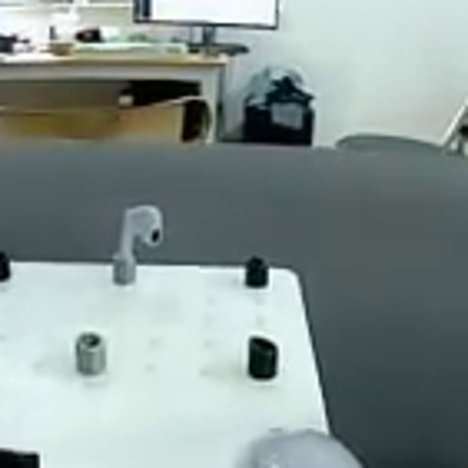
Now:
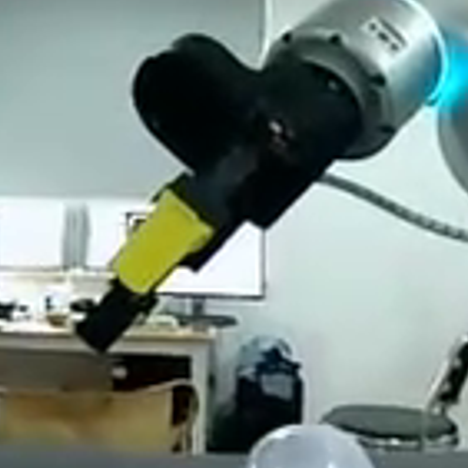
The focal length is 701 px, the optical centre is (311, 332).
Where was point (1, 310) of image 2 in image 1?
[3, 43]
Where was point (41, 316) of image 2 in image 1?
[45, 47]
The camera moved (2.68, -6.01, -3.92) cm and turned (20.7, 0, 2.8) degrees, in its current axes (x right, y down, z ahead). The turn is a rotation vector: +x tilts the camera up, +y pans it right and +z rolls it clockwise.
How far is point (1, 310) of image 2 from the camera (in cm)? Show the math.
In image 1: (3, 43)
Lens distortion: too large to triangulate
Depth by eye ≈ 247.4 cm
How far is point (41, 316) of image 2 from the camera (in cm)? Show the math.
In image 1: (45, 47)
Lens distortion: too large to triangulate
Depth by eye ≈ 248.4 cm
